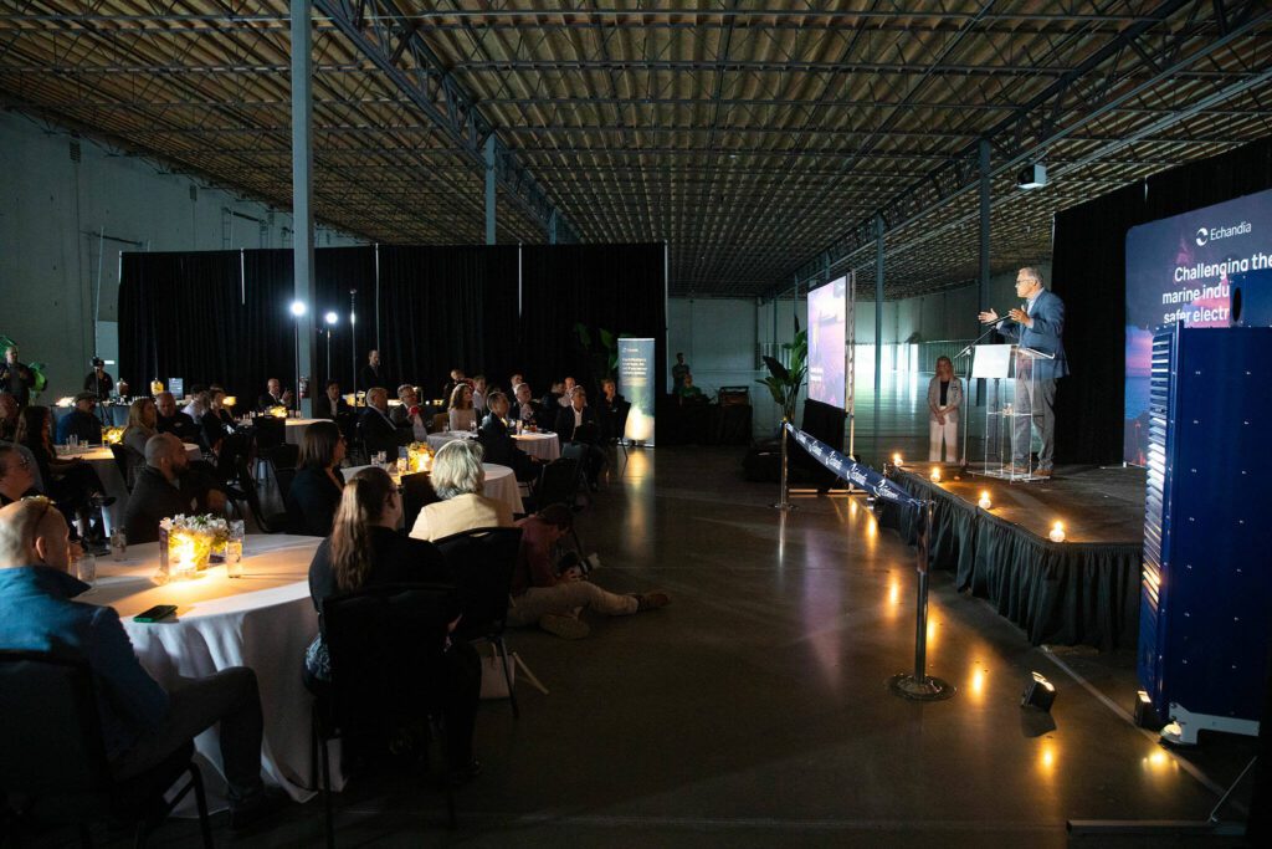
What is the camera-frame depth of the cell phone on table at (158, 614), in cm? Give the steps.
Edges: (133, 618), (176, 613)
Physical span parallel to the image plane ≈ 13.7 cm
Span in the image = √((176 - 133)² + (618 - 613)²) = 43 px
Focal length ≈ 800 px
Depth = focal length · physical span / span in the image = 800 · 13.7 / 43 = 254.9 cm
